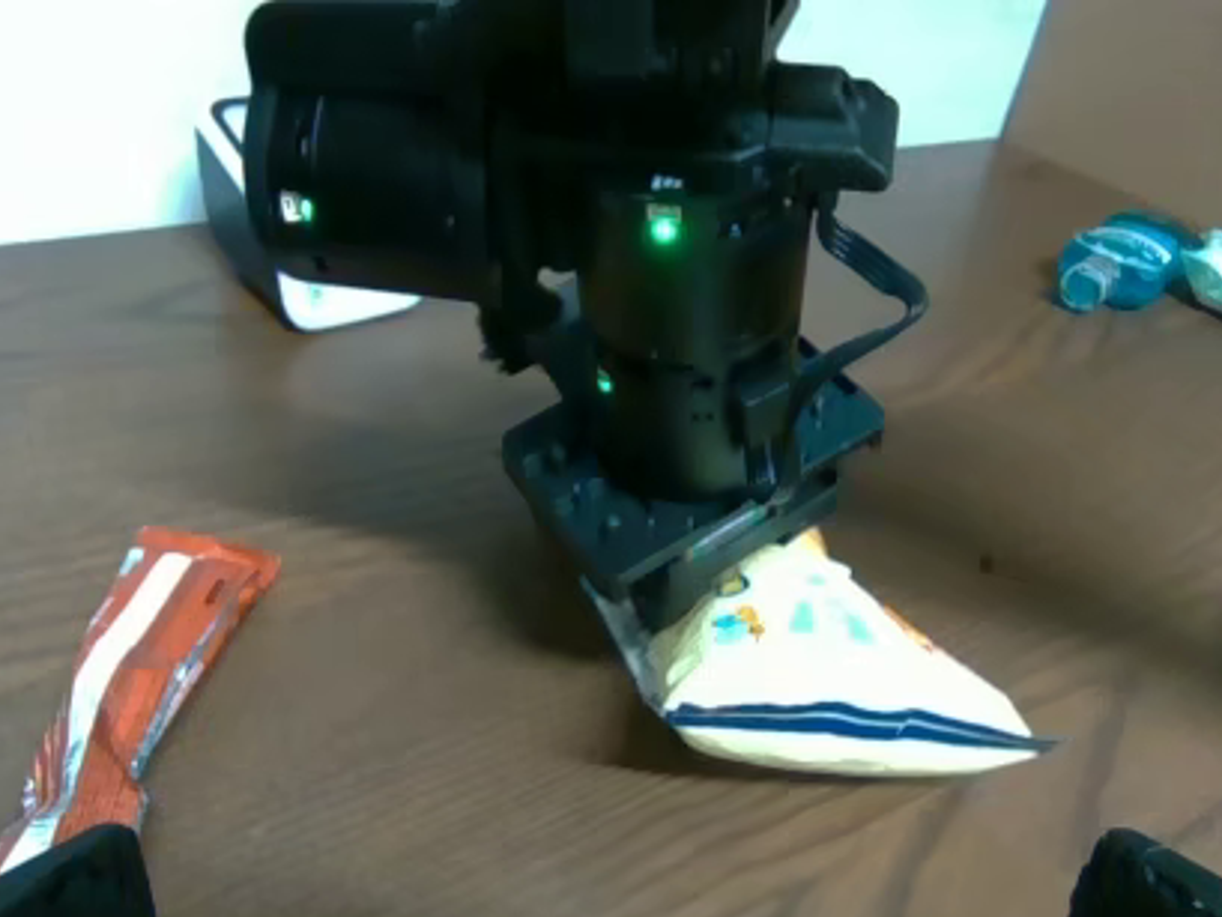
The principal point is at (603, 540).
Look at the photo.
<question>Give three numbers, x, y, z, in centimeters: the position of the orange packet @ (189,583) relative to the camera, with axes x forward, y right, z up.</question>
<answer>(35.6, -15.3, -1.6)</answer>
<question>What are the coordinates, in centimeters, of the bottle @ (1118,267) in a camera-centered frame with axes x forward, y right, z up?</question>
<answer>(69.2, 36.9, 19.5)</answer>
